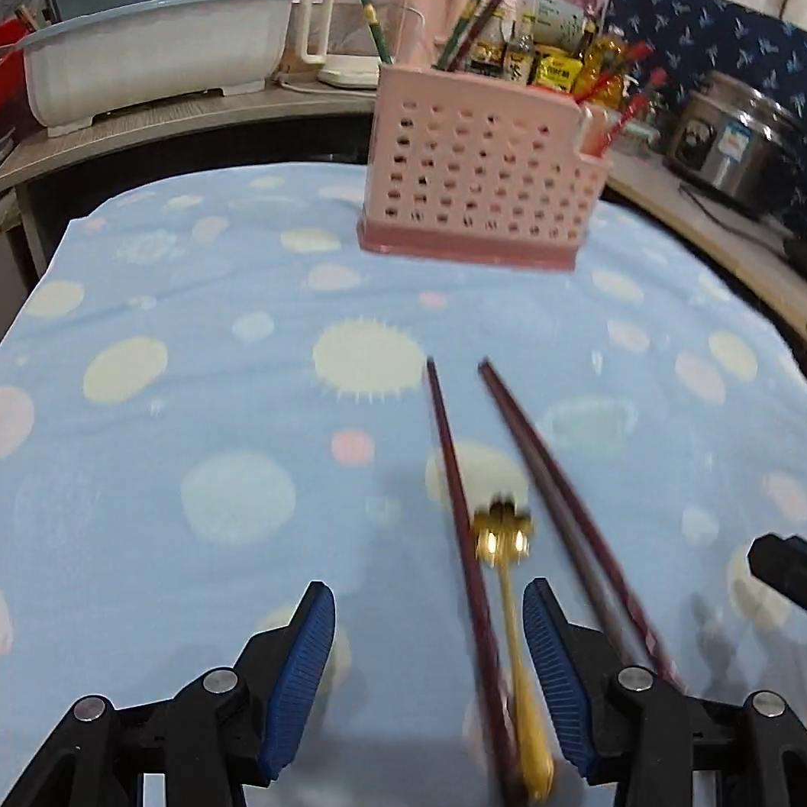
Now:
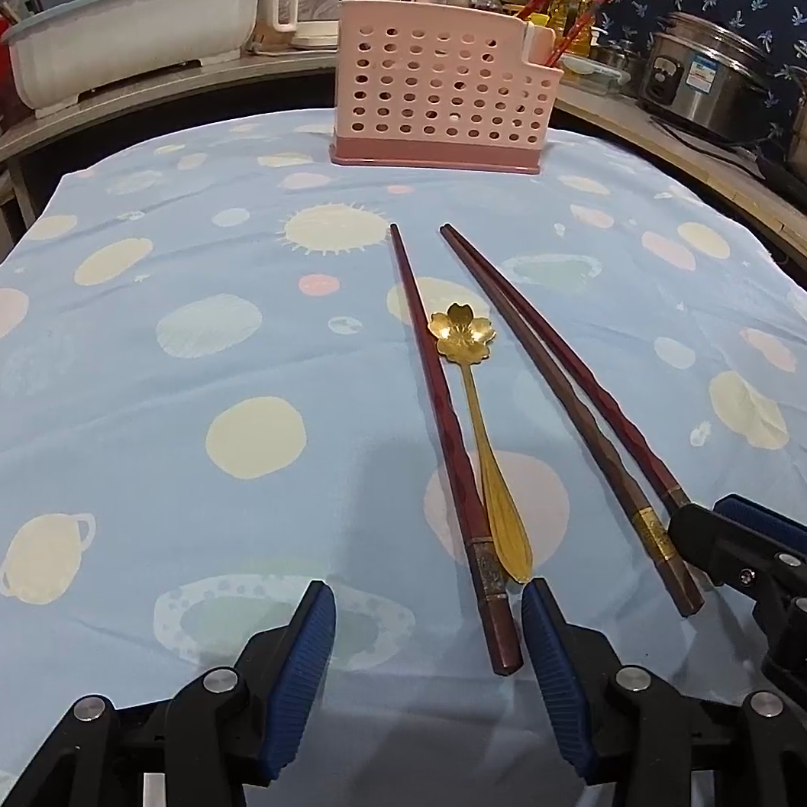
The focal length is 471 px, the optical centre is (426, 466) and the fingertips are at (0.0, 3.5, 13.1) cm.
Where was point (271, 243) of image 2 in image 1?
[299, 377]
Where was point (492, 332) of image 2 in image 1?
[531, 526]
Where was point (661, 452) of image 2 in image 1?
[675, 652]
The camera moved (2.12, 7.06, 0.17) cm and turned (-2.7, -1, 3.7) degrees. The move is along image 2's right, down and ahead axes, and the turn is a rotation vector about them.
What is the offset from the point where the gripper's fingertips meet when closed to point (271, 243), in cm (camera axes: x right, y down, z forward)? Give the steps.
Match in image 1: (299, 377)
Lens distortion: too large to triangulate
Depth: about 23.0 cm
Right of the camera: about -8.6 cm
Down from the camera: about -12.3 cm
Offset = (right, down, depth) - fingertips = (-8.6, -12.3, 23.0) - (0.0, 3.5, 13.1) = (-8.6, -15.8, 9.9) cm
Would closing now pinch that exact spot? no
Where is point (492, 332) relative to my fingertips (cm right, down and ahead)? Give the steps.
Match in image 1: (531, 526)
Lens distortion: small
Corrected for the turn = (531, 526) rotated by (2.7, 1, -3.7) degrees = (542, 497)
Disparity in y = 497 - 332 = 165 px
Pixels from centre = 497 - 466 = 31 px
Depth = (focal length * move down - pixels from centre * move ahead) / disparity = (471 * 7.06 - 31 * 0.17) / 165 = (3325.26 - 5.27) / 165 = 3319.99 / 165 = 20.1 cm
Right of the camera: about 2.9 cm
Down from the camera: about -5.9 cm
Offset = (right, down, depth) - fingertips = (2.9, -5.9, 20.1) - (0.0, 3.5, 13.1) = (2.9, -9.4, 7.0) cm
Would closing now pinch that exact spot? no
